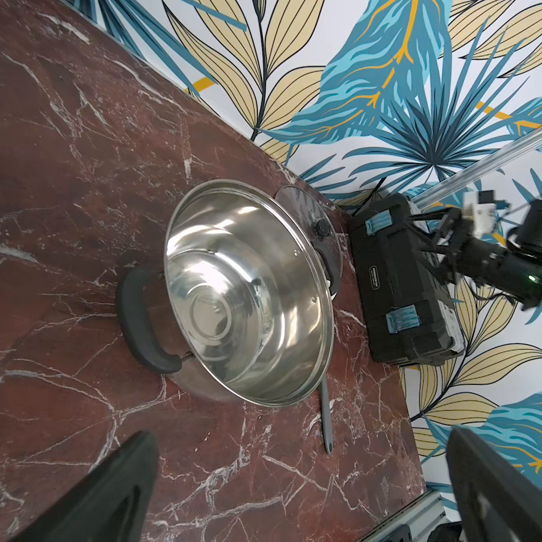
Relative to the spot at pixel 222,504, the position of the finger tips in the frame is higher.
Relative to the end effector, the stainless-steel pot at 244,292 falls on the left.
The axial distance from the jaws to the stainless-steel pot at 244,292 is 14.0 inches.
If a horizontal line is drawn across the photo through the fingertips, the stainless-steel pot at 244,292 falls above it.
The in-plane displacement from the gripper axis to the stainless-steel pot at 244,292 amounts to 3.6 inches left and 6.4 inches down.
